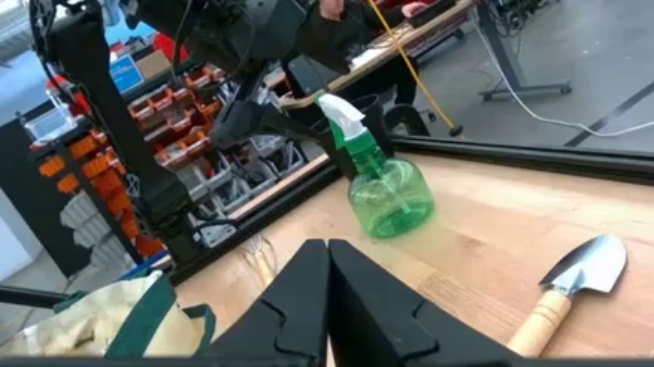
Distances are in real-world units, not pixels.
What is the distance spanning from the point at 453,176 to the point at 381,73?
7.344 feet

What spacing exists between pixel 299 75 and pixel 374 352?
95.49 inches

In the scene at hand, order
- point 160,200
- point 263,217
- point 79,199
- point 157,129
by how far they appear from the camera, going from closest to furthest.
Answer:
point 160,200 → point 263,217 → point 157,129 → point 79,199

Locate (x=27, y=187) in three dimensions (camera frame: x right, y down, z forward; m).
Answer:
(-2.839, 0.037, 4.288)

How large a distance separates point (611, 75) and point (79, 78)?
3041 millimetres

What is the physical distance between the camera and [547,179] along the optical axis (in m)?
0.493

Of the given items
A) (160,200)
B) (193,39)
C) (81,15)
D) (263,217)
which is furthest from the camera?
(263,217)

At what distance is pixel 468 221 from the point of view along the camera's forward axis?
19.59 inches

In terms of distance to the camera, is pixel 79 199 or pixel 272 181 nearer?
pixel 272 181

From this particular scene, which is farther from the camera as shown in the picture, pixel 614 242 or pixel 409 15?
pixel 409 15

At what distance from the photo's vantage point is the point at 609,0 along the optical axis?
417.3 centimetres

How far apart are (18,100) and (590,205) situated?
506.0 cm

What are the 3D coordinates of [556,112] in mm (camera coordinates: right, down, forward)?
(1268, -397, 2830)

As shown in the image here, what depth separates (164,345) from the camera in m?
0.305

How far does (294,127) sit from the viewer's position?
0.471 m

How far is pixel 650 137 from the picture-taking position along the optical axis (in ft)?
7.052

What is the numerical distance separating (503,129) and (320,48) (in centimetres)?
274.3

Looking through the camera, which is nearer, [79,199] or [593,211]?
[593,211]

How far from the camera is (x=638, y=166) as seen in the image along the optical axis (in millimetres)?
418

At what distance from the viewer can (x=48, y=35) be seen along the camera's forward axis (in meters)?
0.550

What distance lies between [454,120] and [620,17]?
144.1 centimetres

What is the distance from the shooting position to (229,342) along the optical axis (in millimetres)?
61

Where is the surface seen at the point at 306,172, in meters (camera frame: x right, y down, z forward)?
(-0.038, -0.020, 0.863)
